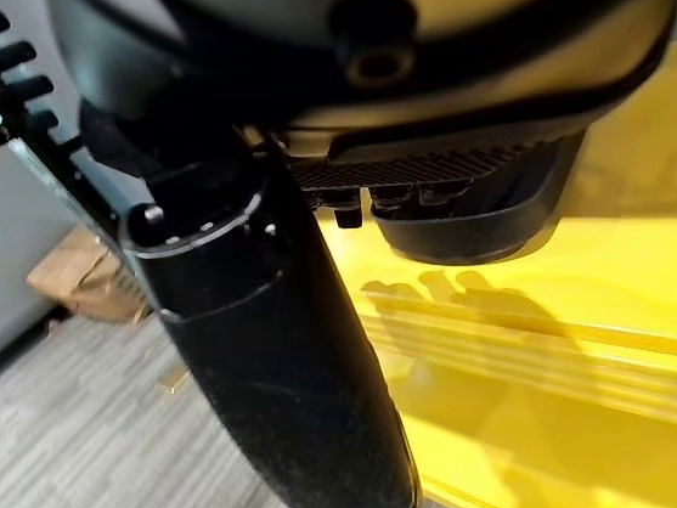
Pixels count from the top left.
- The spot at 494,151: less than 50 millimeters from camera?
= No
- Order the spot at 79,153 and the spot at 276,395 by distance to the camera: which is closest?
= spot at 276,395
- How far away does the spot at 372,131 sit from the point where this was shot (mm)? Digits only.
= 63
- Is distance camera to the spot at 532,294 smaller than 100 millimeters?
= No
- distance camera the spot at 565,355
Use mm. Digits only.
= 199
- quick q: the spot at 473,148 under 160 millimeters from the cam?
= Yes
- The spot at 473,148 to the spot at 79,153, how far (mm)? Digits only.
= 561
